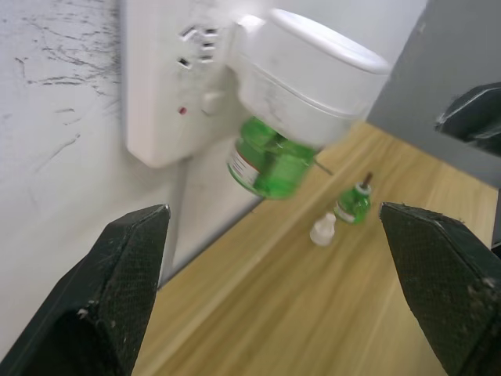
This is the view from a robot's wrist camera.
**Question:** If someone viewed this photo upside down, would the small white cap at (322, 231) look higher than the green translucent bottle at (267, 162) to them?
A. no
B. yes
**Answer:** B

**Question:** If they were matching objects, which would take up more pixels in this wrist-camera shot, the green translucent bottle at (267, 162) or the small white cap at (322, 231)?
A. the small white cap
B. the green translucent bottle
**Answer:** B

